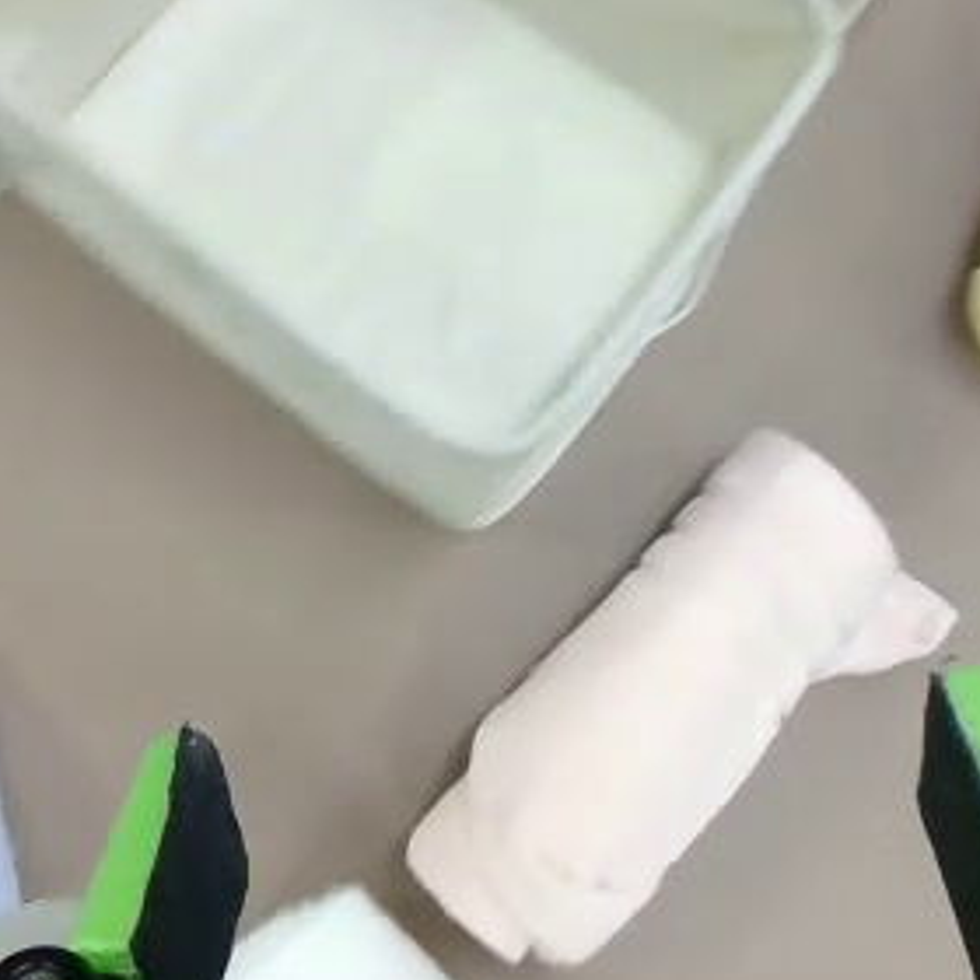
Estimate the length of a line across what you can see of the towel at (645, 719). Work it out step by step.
Real size ~ 21.6 cm
Edge pixels: (443, 901), (873, 516)
Size in pixels = sqrt((873 - 443)**2 + (901 - 516)**2) = 577 px
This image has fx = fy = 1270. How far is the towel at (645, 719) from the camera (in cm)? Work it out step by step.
Distance from the camera = focal length * real size / size in pixels = 1270 * 21.6 / 577 = 47.5 cm
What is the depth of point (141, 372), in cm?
53.8
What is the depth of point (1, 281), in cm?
54.4
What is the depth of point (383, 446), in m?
0.468
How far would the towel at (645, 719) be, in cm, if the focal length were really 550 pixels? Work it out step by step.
Distance from the camera = focal length * real size / size in pixels = 550 * 21.6 / 577 = 20.6 cm
